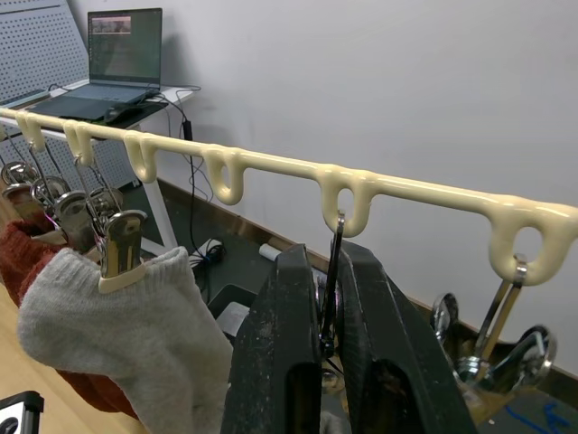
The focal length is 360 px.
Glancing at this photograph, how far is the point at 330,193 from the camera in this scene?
4.13 inches

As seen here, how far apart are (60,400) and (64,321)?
210 millimetres

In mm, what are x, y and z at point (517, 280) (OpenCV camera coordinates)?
(54, 16, 82)

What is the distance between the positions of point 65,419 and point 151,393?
0.524ft

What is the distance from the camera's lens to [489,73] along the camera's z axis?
24.57 inches

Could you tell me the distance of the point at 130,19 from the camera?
104.8cm

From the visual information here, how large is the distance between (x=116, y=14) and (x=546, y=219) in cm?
130.8

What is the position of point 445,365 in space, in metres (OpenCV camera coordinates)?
(0.027, 0.026, 0.061)

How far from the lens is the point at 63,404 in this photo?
306mm

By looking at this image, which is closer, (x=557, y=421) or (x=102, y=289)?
(x=102, y=289)

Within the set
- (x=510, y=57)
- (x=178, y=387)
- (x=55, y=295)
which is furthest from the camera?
(x=510, y=57)

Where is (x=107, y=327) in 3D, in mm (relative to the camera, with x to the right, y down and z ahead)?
(-91, 57, 174)

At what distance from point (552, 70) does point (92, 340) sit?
722mm

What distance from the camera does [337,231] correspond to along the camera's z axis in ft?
0.30

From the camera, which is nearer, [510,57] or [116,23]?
[510,57]

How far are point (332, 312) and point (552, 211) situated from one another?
0.05m

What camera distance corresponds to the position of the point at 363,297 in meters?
0.07

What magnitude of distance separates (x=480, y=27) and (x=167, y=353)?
0.69 meters

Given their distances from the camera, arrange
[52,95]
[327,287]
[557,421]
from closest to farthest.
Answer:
[327,287], [557,421], [52,95]

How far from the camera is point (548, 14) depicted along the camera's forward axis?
21.25 inches

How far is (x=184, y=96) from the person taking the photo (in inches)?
39.47

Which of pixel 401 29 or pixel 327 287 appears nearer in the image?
pixel 327 287

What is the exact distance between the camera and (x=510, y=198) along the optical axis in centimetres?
8.3
